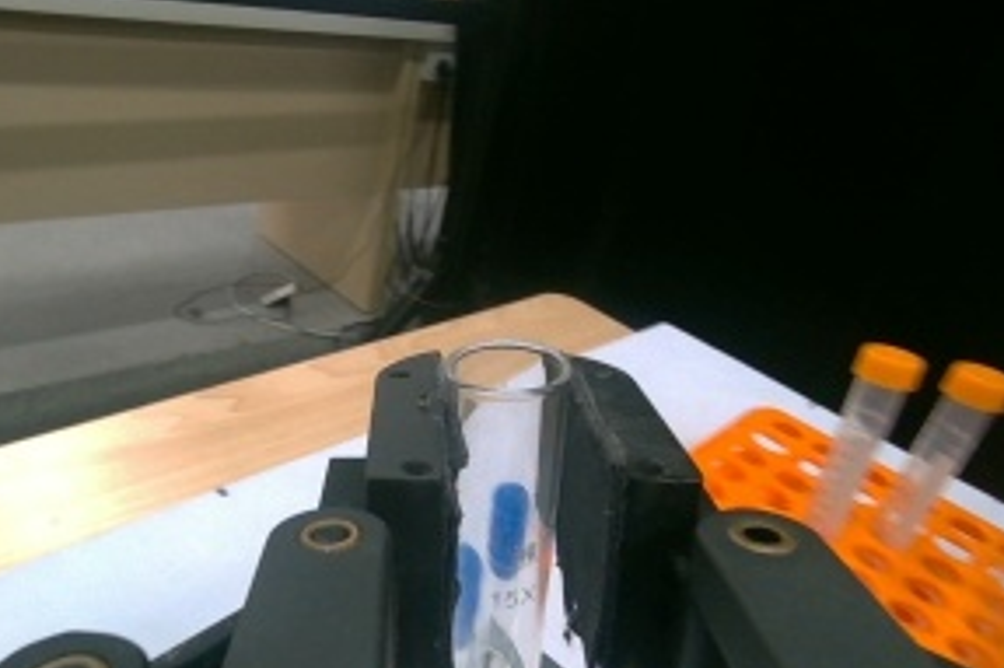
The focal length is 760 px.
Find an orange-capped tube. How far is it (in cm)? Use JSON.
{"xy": [977, 389], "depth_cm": 28.8}
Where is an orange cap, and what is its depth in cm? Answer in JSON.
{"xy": [886, 365], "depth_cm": 29.2}
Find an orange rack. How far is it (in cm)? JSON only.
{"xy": [956, 589], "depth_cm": 31.0}
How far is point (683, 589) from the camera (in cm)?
7.8
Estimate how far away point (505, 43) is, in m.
1.283
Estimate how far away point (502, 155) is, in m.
1.390
